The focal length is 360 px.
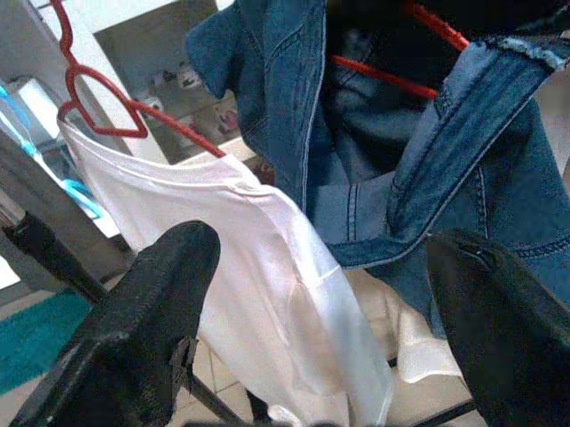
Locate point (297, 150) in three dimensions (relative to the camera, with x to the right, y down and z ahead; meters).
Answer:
(0.007, -0.052, 0.305)

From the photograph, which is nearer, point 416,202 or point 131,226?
point 416,202

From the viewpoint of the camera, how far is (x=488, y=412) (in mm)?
75

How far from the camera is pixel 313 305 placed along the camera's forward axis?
0.823 feet

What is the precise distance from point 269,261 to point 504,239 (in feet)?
0.564

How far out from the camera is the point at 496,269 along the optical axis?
74mm

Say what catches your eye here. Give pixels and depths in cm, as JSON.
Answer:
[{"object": "white shirt", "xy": [266, 268], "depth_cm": 26.9}]

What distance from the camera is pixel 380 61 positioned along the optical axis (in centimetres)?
32.2

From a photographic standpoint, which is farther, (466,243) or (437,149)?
(437,149)

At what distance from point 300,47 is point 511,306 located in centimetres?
26.4

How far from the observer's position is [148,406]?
66 millimetres

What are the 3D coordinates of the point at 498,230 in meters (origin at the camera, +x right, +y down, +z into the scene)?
(0.152, 0.013, 0.262)

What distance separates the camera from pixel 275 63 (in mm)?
311

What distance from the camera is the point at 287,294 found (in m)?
0.276

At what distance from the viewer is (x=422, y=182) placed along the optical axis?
0.240 meters

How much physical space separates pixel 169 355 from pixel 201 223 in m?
0.033

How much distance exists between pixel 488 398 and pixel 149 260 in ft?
0.248

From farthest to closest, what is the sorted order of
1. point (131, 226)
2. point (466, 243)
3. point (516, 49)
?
point (131, 226) > point (516, 49) > point (466, 243)
